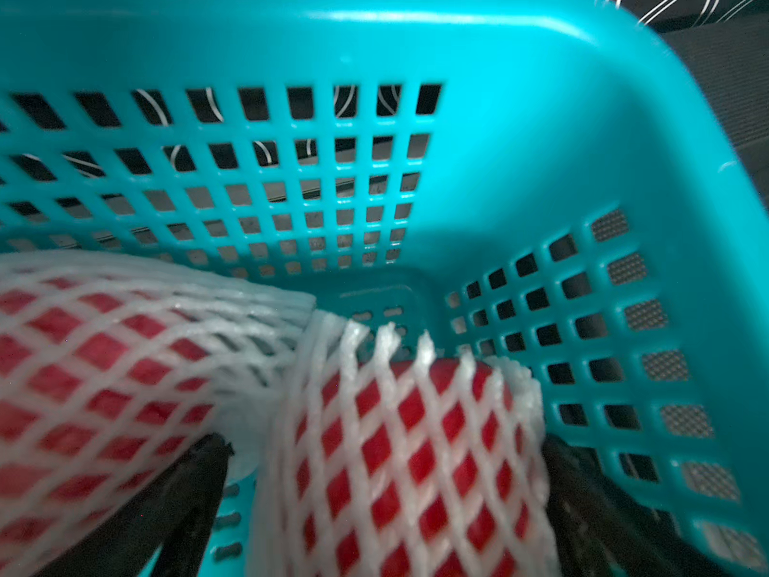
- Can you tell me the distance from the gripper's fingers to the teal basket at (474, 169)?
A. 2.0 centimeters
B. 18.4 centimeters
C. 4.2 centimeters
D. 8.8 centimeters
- D. 8.8 centimeters
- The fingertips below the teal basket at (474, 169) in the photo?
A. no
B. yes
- B. yes
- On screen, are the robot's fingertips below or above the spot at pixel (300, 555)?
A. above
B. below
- A. above
